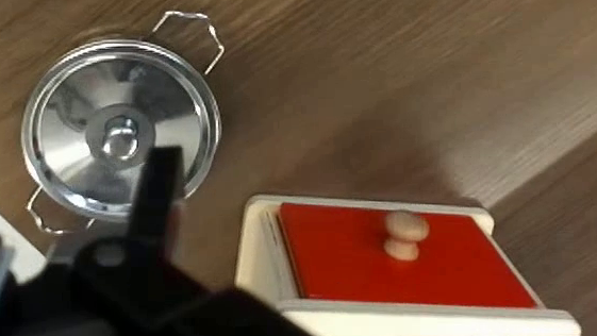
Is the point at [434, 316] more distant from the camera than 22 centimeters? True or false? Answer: true
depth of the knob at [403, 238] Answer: Roughly 40.4 centimeters.
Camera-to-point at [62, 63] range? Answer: The depth is 37.8 centimeters.
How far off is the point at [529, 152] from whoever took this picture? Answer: 46.1 centimeters, roughly.
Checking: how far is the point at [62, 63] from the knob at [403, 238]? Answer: Just about 19.3 centimeters.
